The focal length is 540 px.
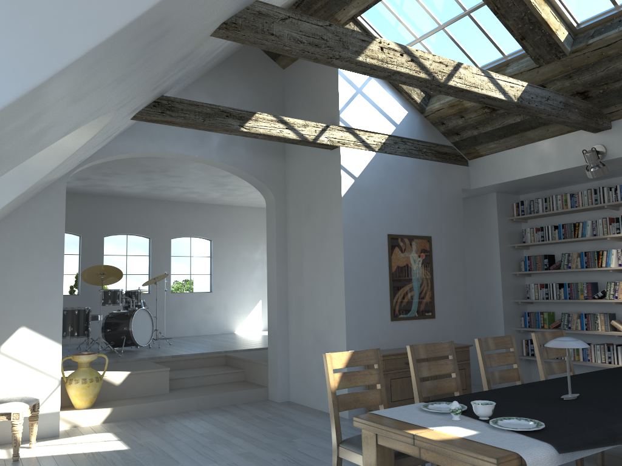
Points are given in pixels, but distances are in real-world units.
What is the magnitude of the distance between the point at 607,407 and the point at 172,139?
5.28 metres

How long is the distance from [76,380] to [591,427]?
5240 mm

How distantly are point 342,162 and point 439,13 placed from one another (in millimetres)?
1944

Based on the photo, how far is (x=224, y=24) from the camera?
3396mm

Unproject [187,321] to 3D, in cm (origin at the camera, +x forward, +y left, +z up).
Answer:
(1168, 267, -193)

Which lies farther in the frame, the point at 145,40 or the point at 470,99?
the point at 470,99

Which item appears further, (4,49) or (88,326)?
(88,326)

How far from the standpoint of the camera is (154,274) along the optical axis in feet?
37.4

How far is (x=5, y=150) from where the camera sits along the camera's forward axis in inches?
88.7

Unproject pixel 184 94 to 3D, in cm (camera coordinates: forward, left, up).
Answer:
(665, 156, 171)

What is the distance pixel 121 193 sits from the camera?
10.8 meters

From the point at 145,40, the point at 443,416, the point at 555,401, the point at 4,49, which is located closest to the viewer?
the point at 4,49

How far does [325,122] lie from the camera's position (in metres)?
6.56

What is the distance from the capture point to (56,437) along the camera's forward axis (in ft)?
17.9

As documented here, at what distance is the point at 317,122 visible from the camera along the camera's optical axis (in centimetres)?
671

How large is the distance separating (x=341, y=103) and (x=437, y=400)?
13.3 feet

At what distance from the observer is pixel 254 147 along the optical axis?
7.12 metres

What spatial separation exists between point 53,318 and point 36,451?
131cm

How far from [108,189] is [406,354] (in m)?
6.92

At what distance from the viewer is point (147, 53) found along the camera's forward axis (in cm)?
249

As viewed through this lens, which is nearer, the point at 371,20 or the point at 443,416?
the point at 443,416

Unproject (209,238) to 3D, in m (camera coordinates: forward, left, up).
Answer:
(12.15, 2.28, -0.12)

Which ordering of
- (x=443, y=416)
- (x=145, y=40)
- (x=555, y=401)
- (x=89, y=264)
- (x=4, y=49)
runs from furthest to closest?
(x=89, y=264) → (x=555, y=401) → (x=443, y=416) → (x=145, y=40) → (x=4, y=49)
